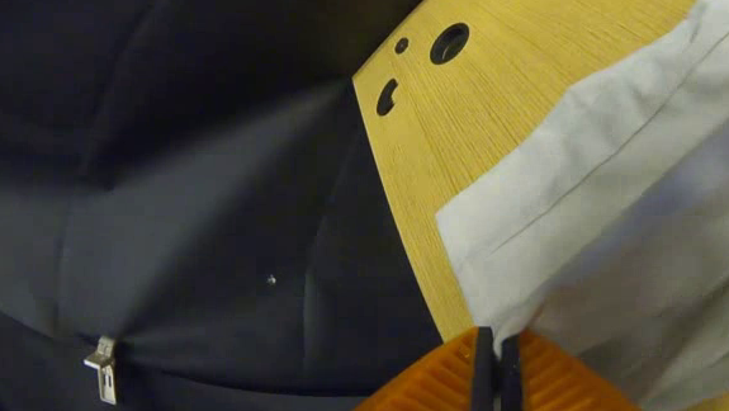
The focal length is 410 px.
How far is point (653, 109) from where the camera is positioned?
0.178 meters

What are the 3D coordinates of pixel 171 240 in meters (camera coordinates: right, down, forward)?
(-0.248, 0.056, 0.474)

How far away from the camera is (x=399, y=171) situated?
0.379 meters

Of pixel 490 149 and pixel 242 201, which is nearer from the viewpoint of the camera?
pixel 490 149

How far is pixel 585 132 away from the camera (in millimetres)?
217

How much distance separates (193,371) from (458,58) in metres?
0.521

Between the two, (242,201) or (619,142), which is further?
(242,201)

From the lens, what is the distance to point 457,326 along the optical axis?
0.260 meters

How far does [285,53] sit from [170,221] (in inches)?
10.75

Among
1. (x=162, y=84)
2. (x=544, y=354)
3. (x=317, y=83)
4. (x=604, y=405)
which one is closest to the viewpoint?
(x=604, y=405)

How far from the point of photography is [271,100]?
1.722 ft

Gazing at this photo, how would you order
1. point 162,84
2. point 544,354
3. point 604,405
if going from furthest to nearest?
point 162,84 → point 544,354 → point 604,405

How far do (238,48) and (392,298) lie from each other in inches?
16.72

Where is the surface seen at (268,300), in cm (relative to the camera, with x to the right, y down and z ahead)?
(-13.3, 14.0, 51.7)

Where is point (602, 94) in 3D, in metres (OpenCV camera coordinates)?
(0.146, -0.078, 0.211)

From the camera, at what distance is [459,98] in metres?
0.345

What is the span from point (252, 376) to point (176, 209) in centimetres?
24.7

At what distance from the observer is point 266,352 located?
1.634 ft

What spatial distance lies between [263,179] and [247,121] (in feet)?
0.285

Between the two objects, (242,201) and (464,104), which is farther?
(242,201)

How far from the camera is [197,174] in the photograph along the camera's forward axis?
48.9 centimetres

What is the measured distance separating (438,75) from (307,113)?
0.721ft

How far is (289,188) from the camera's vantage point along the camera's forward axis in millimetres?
540
